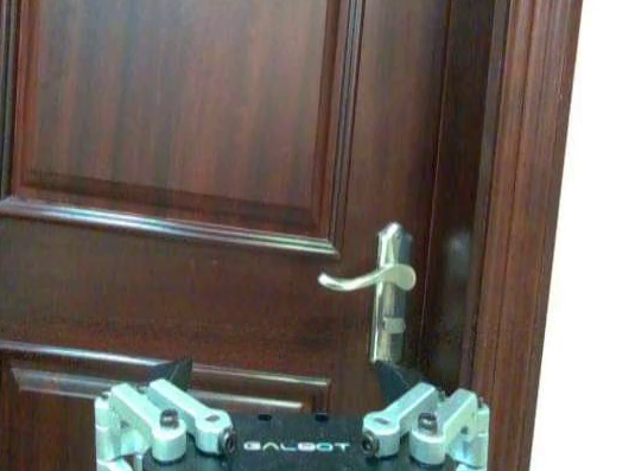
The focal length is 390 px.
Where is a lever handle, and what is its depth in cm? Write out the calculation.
Pixel: (400, 275)
Edges: (318, 278), (415, 276)
Apparent span = sqrt((415 - 318)^2 + (278 - 276)^2) = 97 px
Physical span ≈ 12.0 cm
Depth = focal length * physical span / apparent span = 390 * 12.0 / 97 = 48.2 cm
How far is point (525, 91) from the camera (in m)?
0.394
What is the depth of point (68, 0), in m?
0.479
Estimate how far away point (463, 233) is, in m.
0.432
